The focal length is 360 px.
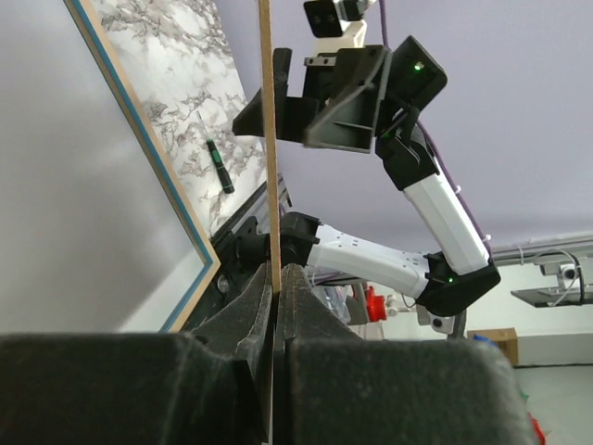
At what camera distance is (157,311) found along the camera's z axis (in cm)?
44.7

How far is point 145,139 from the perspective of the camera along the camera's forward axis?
1.553ft

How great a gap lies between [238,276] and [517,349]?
9.377 ft

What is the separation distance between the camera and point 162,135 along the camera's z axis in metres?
0.51

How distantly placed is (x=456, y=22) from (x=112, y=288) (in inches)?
28.31

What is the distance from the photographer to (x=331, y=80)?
0.40 m

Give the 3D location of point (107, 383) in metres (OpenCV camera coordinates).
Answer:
(-0.017, 0.014, 0.031)

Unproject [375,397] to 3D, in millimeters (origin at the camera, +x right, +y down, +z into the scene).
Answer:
(7, 14, 31)

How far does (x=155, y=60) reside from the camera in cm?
52.0

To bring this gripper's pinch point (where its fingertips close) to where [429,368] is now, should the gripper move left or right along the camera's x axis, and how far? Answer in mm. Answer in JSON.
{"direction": "right", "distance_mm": 18}

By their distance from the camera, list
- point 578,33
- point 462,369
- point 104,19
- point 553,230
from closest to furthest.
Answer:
point 462,369, point 104,19, point 578,33, point 553,230

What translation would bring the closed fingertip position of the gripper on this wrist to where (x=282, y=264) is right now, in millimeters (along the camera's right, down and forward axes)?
(-21, 43, 449)

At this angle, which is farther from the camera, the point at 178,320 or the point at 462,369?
the point at 178,320

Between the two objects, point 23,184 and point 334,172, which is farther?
point 334,172

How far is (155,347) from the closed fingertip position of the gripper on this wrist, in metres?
0.12

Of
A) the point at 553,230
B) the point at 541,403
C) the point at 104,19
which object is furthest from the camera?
the point at 541,403

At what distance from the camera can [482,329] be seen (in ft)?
9.12

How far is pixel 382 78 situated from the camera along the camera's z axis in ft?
1.14

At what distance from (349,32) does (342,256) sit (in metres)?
0.32

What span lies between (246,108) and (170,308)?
0.27 meters

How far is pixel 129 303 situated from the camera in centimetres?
40.9

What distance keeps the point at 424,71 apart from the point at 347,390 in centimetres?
44.3

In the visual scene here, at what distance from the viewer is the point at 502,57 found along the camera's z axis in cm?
67.4

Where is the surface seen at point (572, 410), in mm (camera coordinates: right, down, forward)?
(1846, 1238, 2427)

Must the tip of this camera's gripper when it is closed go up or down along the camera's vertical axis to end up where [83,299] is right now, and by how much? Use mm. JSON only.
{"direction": "down", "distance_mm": 54}

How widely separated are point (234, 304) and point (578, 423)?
3.17 m

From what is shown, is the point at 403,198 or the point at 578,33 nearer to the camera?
the point at 578,33
